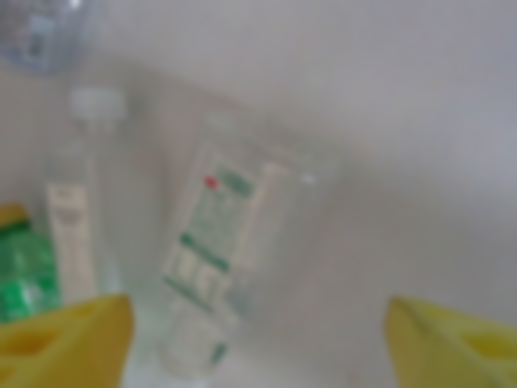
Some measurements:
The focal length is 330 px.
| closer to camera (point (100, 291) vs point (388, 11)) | point (388, 11) |
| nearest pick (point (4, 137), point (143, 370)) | point (143, 370) |
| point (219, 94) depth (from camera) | 19.4 centimetres |
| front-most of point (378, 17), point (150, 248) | point (378, 17) |
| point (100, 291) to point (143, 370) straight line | 6.3 centimetres |
